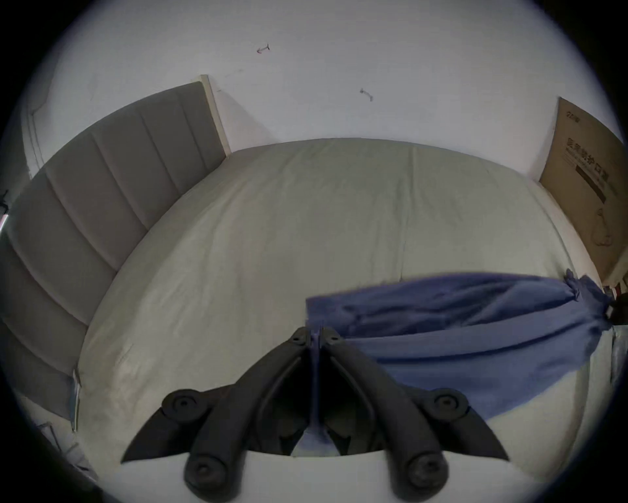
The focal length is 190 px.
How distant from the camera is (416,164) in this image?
403 mm

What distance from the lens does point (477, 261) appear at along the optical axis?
0.662ft

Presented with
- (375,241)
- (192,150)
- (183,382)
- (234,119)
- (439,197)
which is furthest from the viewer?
(234,119)

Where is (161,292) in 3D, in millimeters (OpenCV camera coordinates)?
(-252, 66, 236)

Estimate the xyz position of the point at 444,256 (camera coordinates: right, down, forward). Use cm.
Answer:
(17.9, 0.6, 21.6)

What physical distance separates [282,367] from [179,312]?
0.227 meters

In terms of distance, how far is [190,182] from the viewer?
0.513 meters

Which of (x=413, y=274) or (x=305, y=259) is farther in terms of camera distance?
(x=305, y=259)

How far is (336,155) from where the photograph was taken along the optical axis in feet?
1.565

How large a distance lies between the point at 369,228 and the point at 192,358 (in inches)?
11.63

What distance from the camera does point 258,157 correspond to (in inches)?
22.16

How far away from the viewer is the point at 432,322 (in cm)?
16.1

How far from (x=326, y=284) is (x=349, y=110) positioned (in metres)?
0.618

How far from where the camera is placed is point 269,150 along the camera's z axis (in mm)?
597

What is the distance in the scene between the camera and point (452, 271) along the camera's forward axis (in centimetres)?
19.9

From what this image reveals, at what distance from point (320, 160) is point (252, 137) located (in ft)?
1.335

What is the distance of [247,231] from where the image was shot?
0.299 m

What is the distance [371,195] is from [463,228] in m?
0.177

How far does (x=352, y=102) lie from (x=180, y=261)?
67.6cm

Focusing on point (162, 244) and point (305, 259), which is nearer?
point (305, 259)

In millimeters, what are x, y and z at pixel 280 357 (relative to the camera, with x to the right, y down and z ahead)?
(-16, 49, 78)

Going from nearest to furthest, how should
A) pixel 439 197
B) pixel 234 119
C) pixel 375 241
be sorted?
pixel 375 241, pixel 439 197, pixel 234 119

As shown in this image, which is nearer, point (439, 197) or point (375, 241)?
point (375, 241)
